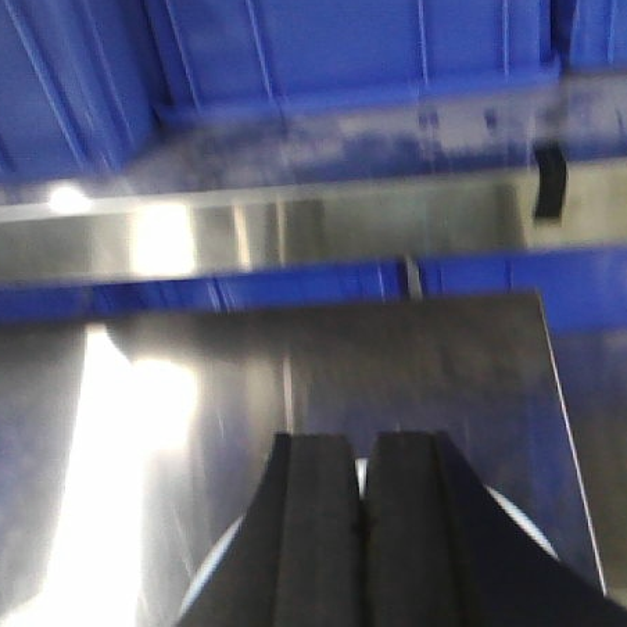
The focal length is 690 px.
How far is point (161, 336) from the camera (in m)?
0.518
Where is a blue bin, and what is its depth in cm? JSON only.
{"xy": [250, 49], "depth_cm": 56.3}
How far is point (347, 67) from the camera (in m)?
0.570
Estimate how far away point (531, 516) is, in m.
0.360
